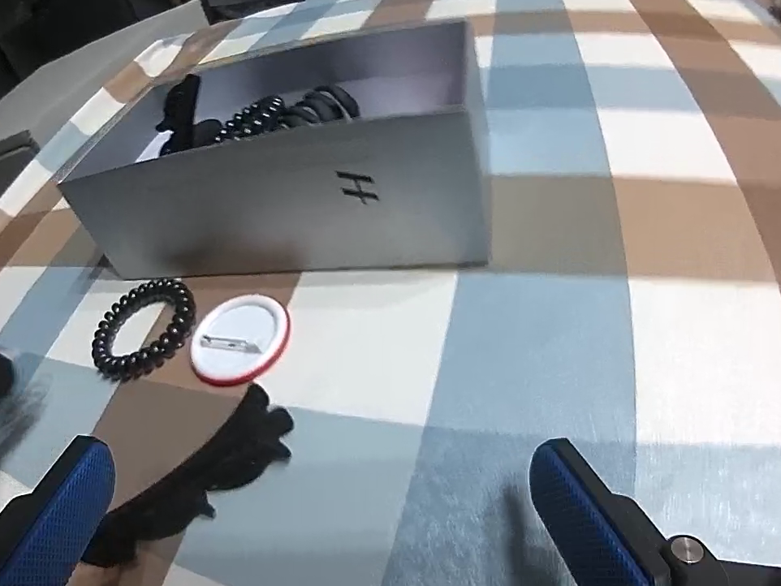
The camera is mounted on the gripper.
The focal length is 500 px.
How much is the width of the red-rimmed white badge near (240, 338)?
4.2 cm
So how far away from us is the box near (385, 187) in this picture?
16.5 cm
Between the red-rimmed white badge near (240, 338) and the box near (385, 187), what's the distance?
7.7 cm
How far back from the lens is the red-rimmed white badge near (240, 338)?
18.8 cm
